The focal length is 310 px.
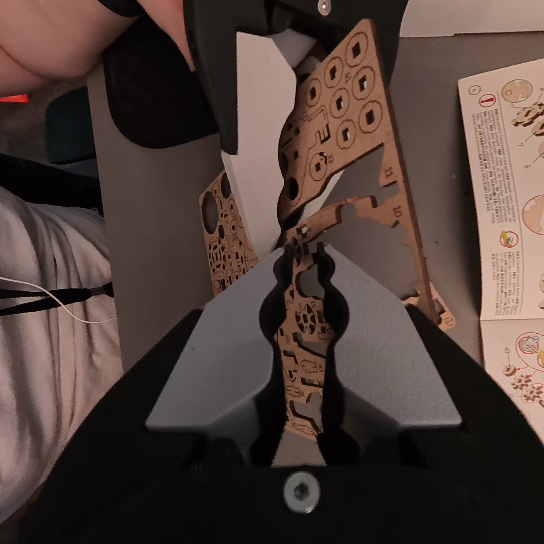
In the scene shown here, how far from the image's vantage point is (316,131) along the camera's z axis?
0.425 feet

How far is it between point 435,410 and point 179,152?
0.264m

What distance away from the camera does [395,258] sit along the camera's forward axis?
0.197 m

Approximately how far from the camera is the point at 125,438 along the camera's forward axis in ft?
0.214

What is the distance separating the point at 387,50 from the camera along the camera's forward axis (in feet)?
0.440

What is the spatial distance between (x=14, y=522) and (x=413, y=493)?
1.321m

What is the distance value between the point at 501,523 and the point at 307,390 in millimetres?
130

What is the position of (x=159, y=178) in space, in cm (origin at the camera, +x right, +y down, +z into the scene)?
(-9.1, -7.8, 27.4)

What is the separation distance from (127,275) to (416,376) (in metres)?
0.270

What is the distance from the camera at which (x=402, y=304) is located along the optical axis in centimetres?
9.3

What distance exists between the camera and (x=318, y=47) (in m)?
0.141

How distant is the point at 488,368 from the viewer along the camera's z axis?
0.172 m

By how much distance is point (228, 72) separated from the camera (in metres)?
0.115

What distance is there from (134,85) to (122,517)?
29.1 centimetres

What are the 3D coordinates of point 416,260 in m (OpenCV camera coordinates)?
(0.047, -0.004, 0.096)

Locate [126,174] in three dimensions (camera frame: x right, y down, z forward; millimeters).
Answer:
(-123, -85, 289)

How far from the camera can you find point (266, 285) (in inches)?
4.19

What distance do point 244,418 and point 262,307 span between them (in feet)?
0.116
